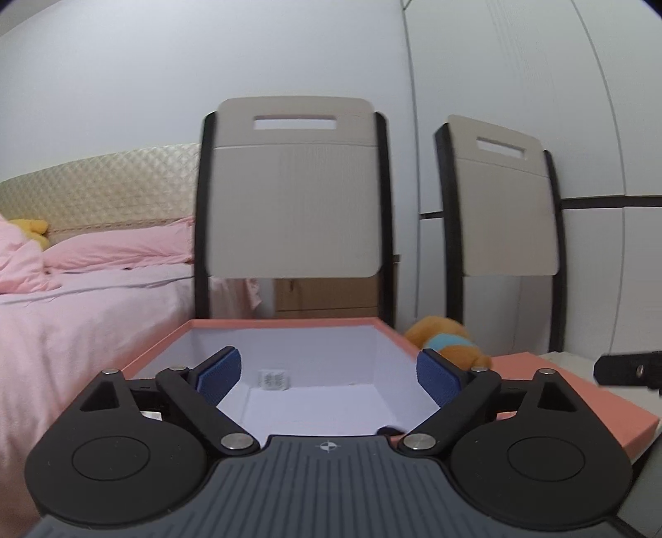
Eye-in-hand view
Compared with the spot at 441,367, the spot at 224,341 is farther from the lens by 348mm.
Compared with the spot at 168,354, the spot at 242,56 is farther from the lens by 849mm.
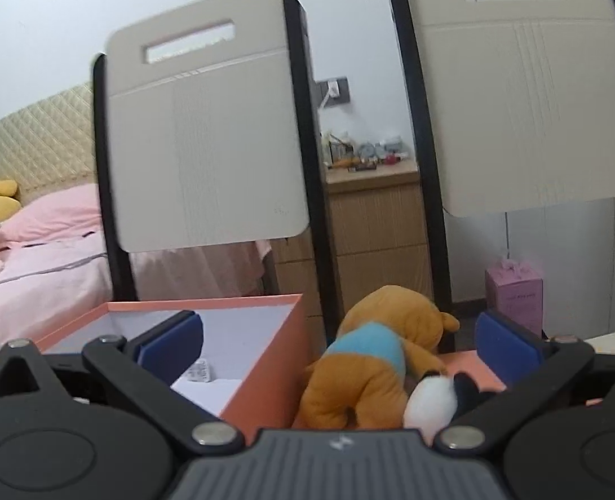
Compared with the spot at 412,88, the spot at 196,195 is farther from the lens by 87mm.
